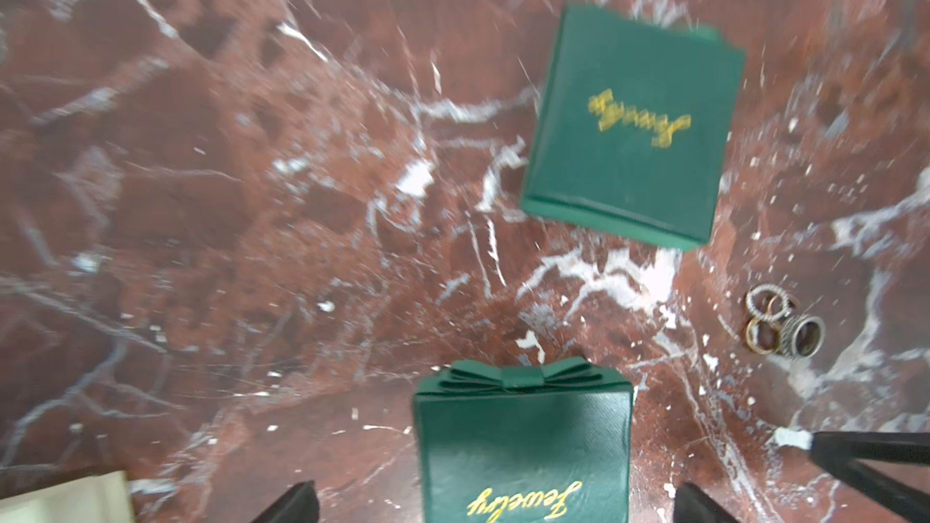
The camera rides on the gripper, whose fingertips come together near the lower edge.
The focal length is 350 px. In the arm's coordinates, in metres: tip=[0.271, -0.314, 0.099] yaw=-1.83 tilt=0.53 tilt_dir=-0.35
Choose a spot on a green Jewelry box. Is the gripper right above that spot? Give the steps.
Green Jewelry box: pixel (522, 434)
Going straight down, the gripper lands at: (492, 454)
Offset right in the picture: about 0.012 m
Offset up in the picture: about 0.007 m
Picture right, in the arm's axes = (cos(yaw), sin(yaw)) = (cos(-1.83), sin(-1.83)) = (-0.256, -0.967)
Picture up, in the arm's axes = (-sin(yaw), cos(yaw)) = (0.967, -0.256)
Move = offset right * picture right + offset up * picture up = 0.012 * (-0.256, -0.967) + 0.007 * (0.967, -0.256) = (0.004, -0.013) m
New position = tip + move = (0.271, -0.314) + (0.004, -0.013) = (0.275, -0.327) m
Length of the move = sqrt(0.004^2 + (-0.013)^2) = 0.014 m
Lined up (within 0.02 m)? 0.014 < 0.02, so yes
